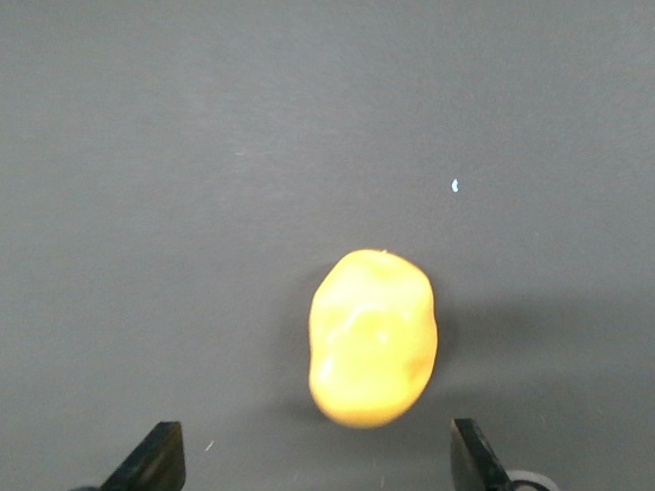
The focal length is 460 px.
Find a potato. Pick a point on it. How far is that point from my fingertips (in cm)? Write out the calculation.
Where the fingertips would meet: pixel (318, 450), depth ≈ 16.4 cm
Potato: pixel (374, 339), depth ≈ 22.5 cm
Forward = object depth - fingertip depth = 22.5 - 16.4 = 6.1 cm
Right of the fingertips ≈ 2.3 cm
Down from the fingertips ≈ -3.1 cm
Distance = √(forward² + right² + down²) = √(6.1² + 2.3² + (-3.1)²) = 7.2 cm
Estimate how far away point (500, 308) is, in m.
0.27
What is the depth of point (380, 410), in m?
0.23
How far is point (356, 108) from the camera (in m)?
0.26
